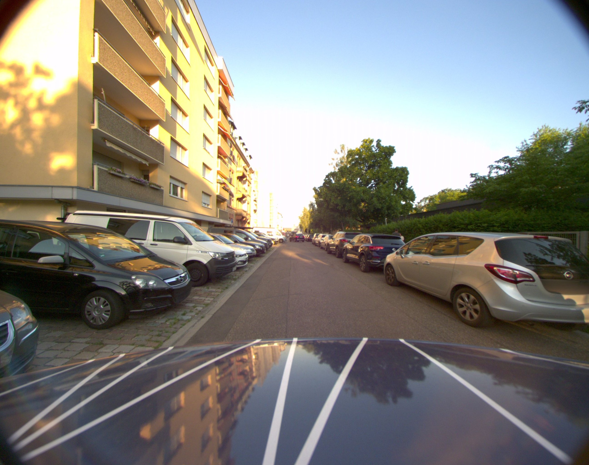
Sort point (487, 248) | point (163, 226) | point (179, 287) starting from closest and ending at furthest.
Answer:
point (487, 248) < point (179, 287) < point (163, 226)

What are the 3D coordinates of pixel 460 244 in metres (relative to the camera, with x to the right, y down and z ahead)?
(3.07, 0.19, 3.86)

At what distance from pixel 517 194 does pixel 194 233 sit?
14352 mm

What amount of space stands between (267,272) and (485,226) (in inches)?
380

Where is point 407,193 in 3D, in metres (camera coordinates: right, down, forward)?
(13.64, -5.04, 25.30)

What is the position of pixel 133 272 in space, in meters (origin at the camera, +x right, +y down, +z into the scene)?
(-2.94, 0.67, 3.74)

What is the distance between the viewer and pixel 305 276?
7830 millimetres

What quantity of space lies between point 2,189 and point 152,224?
21.9 feet

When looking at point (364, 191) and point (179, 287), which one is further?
point (364, 191)

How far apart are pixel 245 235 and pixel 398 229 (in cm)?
1167

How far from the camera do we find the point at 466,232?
9.58 m

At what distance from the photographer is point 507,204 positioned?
10.8 meters

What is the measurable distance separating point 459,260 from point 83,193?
11889mm

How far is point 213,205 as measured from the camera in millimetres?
22205

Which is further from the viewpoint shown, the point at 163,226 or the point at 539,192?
the point at 539,192

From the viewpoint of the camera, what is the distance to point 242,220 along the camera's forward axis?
3562cm

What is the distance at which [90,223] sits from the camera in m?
5.81

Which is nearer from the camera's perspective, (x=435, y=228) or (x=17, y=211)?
(x=17, y=211)

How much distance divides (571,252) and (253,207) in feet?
138

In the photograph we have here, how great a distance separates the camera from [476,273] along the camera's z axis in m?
3.31

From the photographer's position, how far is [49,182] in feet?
26.5

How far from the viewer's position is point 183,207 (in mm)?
16188

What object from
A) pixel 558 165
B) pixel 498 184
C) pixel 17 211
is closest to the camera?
pixel 17 211
